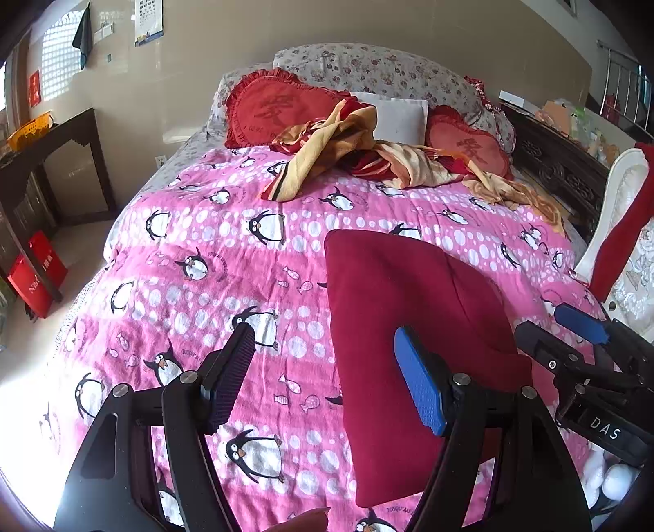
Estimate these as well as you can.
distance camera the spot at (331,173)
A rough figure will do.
40 centimetres.

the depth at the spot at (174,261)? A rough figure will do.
29 centimetres.

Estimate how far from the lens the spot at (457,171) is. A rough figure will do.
49 centimetres.

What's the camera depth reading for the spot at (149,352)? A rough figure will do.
21 centimetres.

